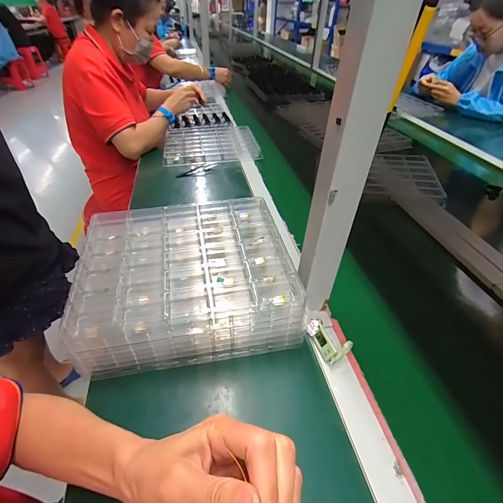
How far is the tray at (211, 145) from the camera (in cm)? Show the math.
Opposite edges: (162, 156), (260, 147)
Actual size ≈ 32.5 cm
Size in pixels = √((260 − 162)² + (156 − 147)²) = 98 px
Focal length ≈ 300 px
Depth = focal length × actual size ÷ size in pixels = 300 × 32.5 ÷ 98 = 99.5 cm
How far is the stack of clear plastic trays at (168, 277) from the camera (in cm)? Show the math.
Opposite edges: (61, 323), (304, 288)
Actual size ≈ 38.2 cm
Size in pixels = √((304 − 61)² + (323 − 288)²) = 246 px
Depth = focal length × actual size ÷ size in pixels = 300 × 38.2 ÷ 246 = 46.6 cm
